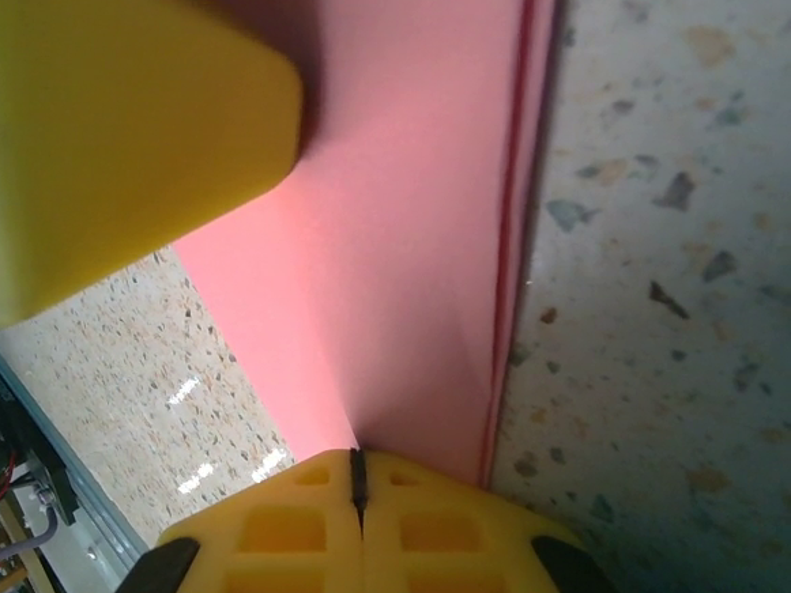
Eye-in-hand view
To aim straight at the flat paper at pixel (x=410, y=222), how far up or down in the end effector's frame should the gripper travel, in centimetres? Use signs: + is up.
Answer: +5.0
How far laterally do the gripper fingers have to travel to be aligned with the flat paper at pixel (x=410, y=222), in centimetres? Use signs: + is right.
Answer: +0.5
